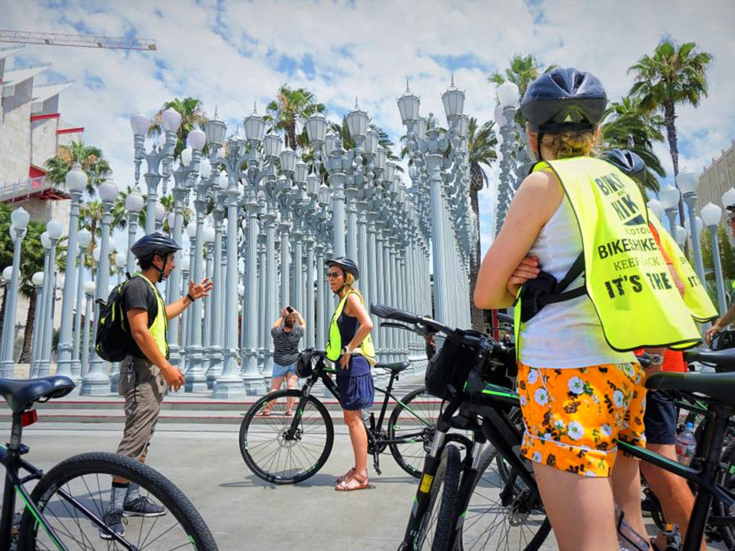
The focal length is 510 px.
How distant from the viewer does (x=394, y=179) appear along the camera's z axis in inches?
617

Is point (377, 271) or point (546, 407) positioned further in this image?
point (377, 271)

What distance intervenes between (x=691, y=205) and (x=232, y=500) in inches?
462

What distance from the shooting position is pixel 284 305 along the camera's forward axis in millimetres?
14430

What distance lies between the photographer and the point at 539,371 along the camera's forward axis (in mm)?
1459

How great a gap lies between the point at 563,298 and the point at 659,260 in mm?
274

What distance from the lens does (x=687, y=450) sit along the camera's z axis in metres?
2.99

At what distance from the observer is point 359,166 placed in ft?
39.6

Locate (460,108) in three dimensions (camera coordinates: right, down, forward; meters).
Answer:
(1.80, -3.24, 9.96)

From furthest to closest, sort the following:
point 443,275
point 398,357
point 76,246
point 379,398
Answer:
1. point 398,357
2. point 76,246
3. point 443,275
4. point 379,398

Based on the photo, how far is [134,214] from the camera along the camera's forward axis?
1370cm

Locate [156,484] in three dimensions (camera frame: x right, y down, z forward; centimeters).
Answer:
(-73, 72, 178)

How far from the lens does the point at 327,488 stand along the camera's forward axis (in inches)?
173

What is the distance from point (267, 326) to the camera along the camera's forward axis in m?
12.7

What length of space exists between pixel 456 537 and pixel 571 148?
1377 mm

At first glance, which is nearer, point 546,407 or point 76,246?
point 546,407

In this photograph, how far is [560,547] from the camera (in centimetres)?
137

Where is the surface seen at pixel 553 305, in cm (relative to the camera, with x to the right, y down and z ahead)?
(53, 9, 147)

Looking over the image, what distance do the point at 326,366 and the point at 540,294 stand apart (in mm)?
3377

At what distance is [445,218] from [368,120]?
3.75 meters

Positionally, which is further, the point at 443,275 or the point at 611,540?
the point at 443,275

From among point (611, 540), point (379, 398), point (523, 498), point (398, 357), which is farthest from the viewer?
point (398, 357)

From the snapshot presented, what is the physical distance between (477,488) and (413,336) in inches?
836
